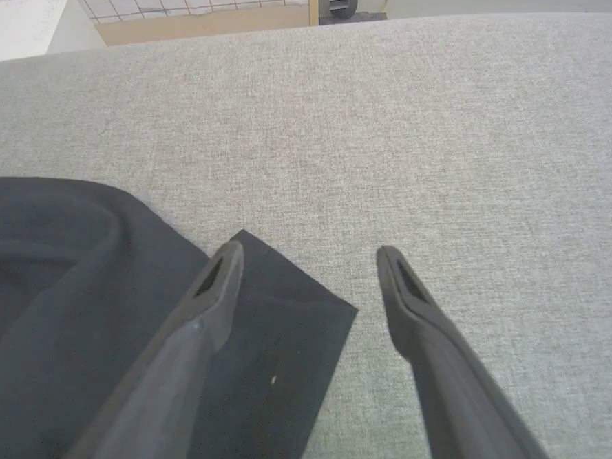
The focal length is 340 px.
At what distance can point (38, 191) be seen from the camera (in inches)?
6.59

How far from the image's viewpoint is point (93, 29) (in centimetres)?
67.8

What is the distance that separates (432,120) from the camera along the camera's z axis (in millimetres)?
190

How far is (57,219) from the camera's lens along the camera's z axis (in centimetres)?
16.2

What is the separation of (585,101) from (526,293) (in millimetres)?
134

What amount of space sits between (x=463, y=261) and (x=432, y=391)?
0.321ft

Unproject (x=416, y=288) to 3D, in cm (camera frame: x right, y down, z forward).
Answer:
(2.9, 1.6, 9.1)

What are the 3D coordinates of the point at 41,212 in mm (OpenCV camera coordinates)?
(-132, -8, 162)

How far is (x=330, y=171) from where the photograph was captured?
0.575ft

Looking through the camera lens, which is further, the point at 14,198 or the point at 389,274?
the point at 14,198

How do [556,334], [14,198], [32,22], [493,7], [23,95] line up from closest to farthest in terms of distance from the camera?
[556,334]
[14,198]
[23,95]
[32,22]
[493,7]

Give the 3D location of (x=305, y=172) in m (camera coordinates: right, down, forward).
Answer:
(0.000, -0.030, 0.176)

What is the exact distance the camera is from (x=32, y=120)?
0.20 metres

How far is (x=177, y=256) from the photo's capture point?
0.507ft

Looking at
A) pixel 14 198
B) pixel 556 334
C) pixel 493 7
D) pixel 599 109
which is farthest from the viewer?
pixel 493 7

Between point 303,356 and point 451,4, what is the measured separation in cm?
90.8

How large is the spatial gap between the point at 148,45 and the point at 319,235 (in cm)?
21.0

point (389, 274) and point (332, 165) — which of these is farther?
point (332, 165)

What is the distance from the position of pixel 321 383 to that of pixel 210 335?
69mm

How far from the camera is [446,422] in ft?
0.21

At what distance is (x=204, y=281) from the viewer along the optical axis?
0.288ft

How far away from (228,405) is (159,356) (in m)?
0.07

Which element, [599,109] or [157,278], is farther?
[599,109]
